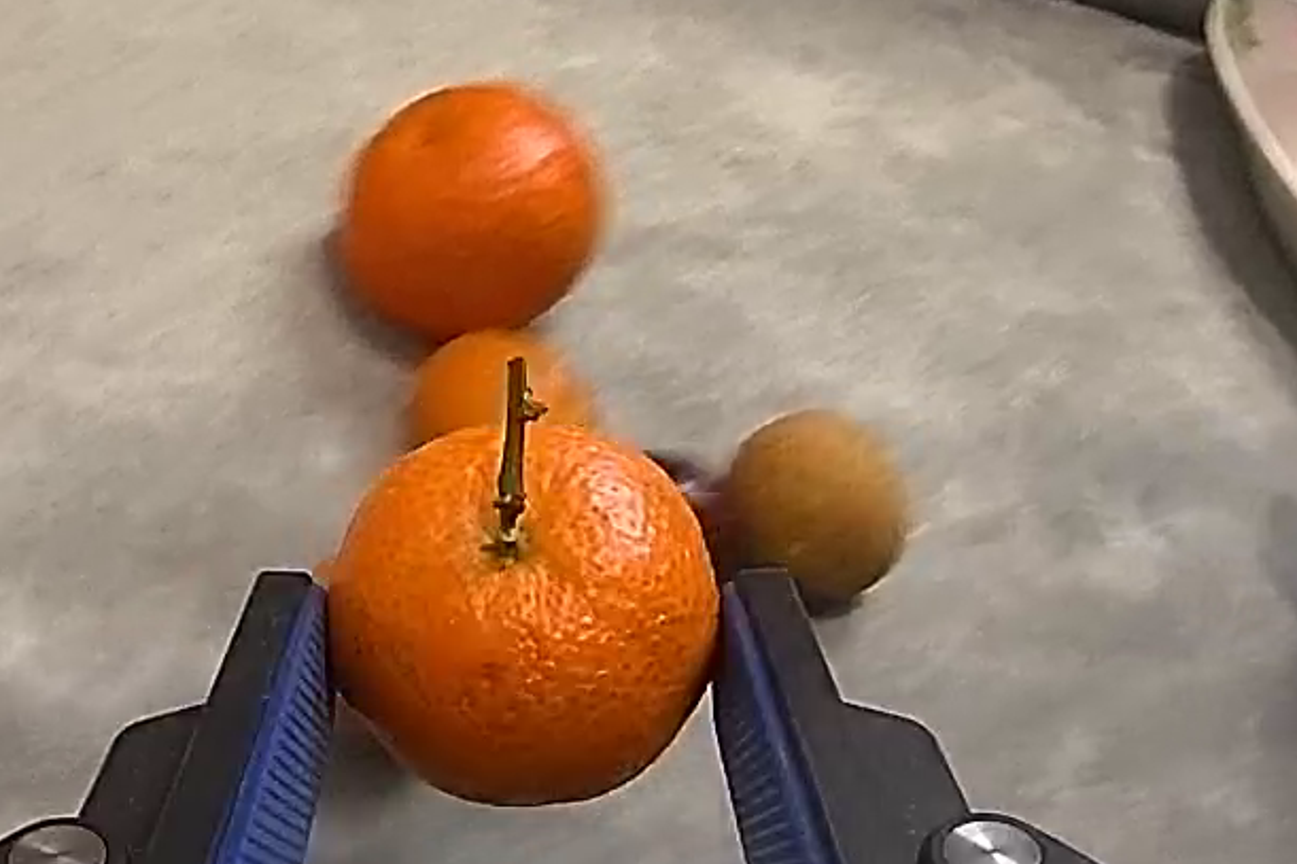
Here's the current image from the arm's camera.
From the image, the width of the large orange at (472, 209) is estimated at 0.041 meters.
Depth-wise, of the large orange at (472, 209) and the big orange at (531, 659), the nearer is the big orange.
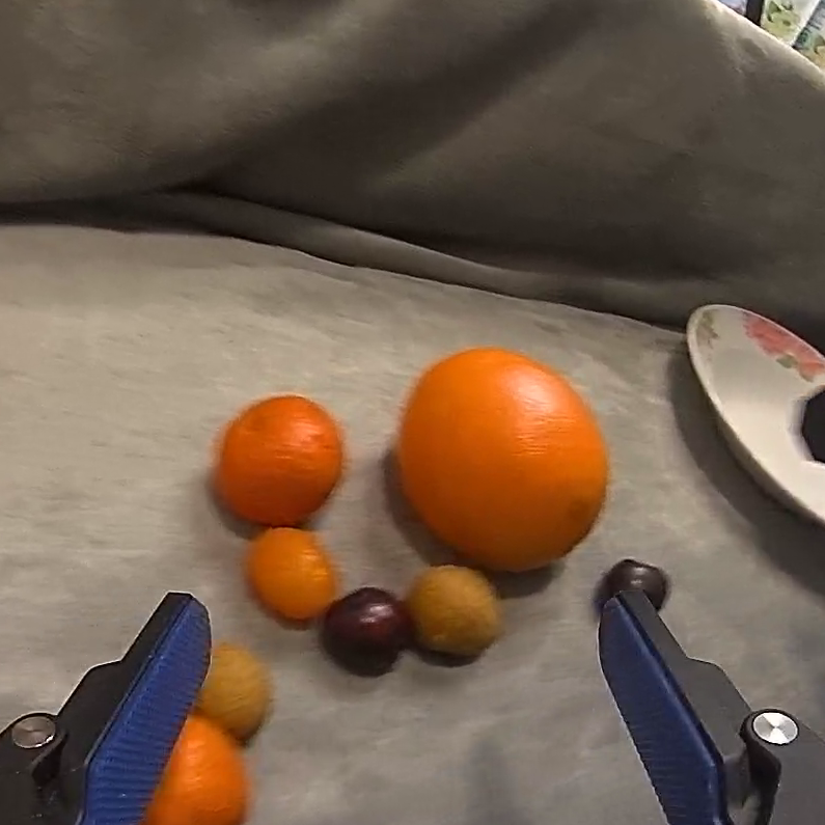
From the image, the width of the rough orange at (503, 466) is estimated at 0.069 meters.
Depth-wise, of the rough orange at (503, 466) and the grey plush blanket at (313, 30), the nearer is the rough orange.
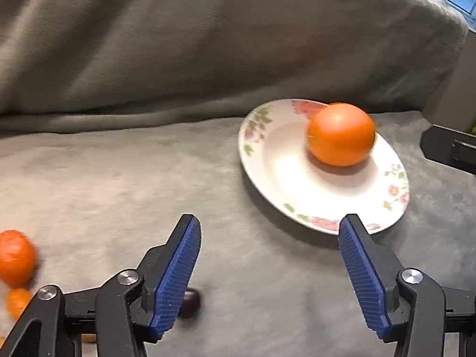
Depth-wise, of the grey plush blanket at (121, 16) and the dark round fruit at (192, 299), the nearer is the dark round fruit.
